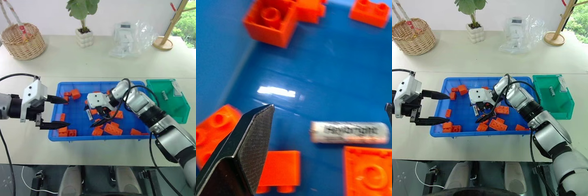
From the lens, the point at (272, 71) is about 0.147 meters away.
From the viewpoint of this photo, the orange block at (373, 171) is 0.094 meters away.
From the camera's viewpoint, the closer of the point at (317, 180) and the point at (339, 55) is the point at (317, 180).
Relative to the camera, the point at (248, 104) sits at a depth of 0.136 meters.
Between the point at (257, 32) and the point at (298, 170), the one that comes first in depth is the point at (298, 170).
In this image, the depth of the point at (284, 60) is roughly 0.151 meters.
The point at (284, 60) and the point at (248, 104) sit about 0.052 meters from each other.
